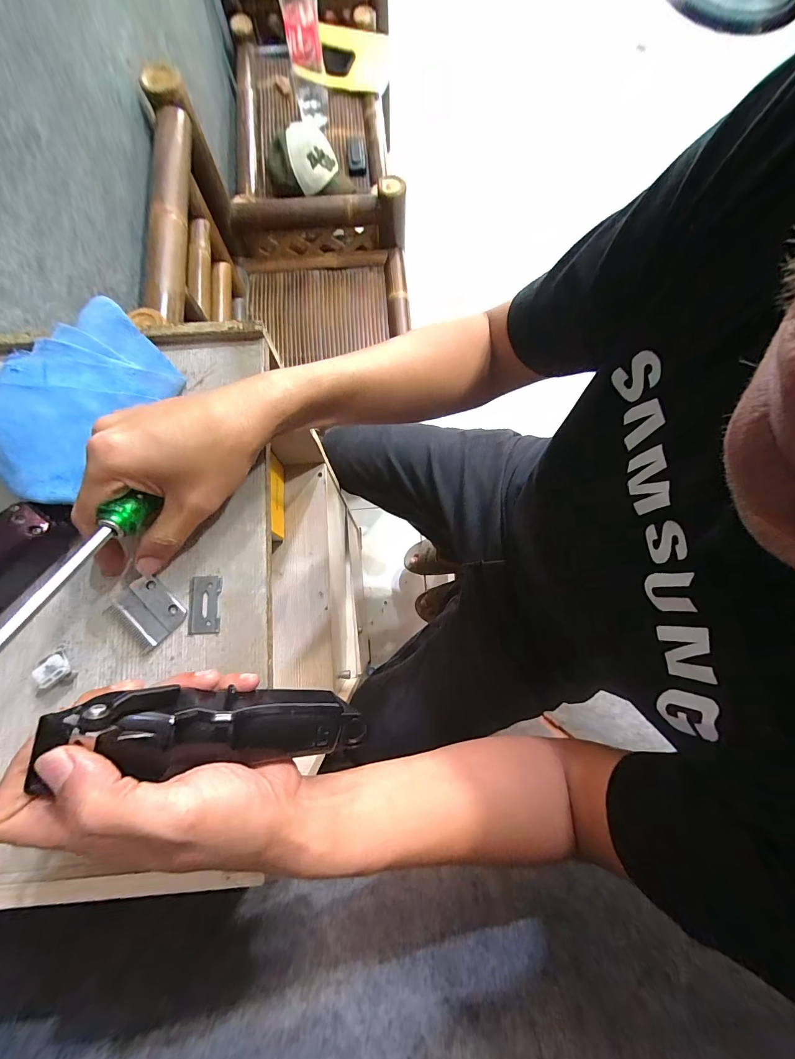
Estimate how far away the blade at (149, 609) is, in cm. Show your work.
Edge pixels: (126, 586), (170, 635)
Physical size ≈ 4.8 cm
Size in pixels = √((170 − 126)² + (635 − 586)²) = 66 px
Focal length ≈ 370 px
Distance from the camera = focal length × physical size ÷ size in pixels = 370 × 4.8 ÷ 66 = 26.9 cm
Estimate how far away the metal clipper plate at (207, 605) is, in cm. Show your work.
Edge pixels: (207, 575), (204, 635)
Physical size ≈ 4.3 cm
Size in pixels = √((207 − 204)² + (635 − 575)²) = 60 px
Distance from the camera = focal length × physical size ÷ size in pixels = 370 × 4.3 ÷ 60 = 26.5 cm
